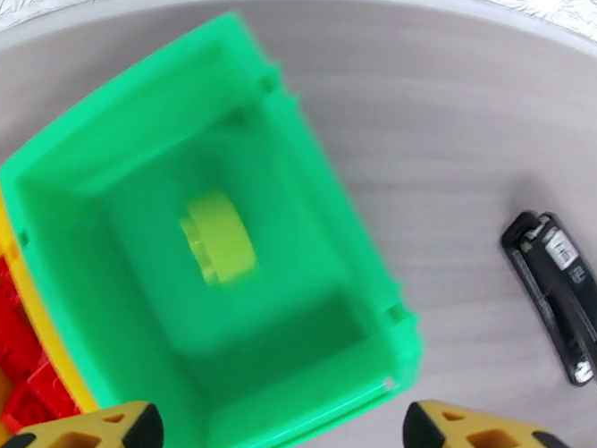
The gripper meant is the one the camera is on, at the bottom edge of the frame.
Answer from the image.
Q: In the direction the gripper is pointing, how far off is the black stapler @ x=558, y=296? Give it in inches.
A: 3.0 inches.
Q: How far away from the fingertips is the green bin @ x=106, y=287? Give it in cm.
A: 11.2 centimeters.
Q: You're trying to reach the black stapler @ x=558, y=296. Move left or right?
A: Right.
